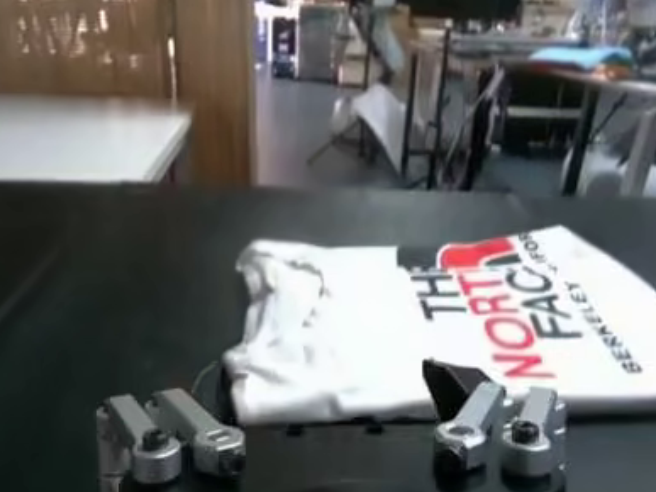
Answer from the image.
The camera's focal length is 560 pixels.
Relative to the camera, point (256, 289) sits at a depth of 47.0 cm.
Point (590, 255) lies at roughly 51.2 cm from the camera.
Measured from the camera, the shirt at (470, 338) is 40.6 cm away.
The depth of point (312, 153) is 375.6 cm.
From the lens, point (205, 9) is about 118.9 cm away.
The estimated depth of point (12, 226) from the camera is 58.9 cm.
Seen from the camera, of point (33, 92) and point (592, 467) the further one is point (33, 92).
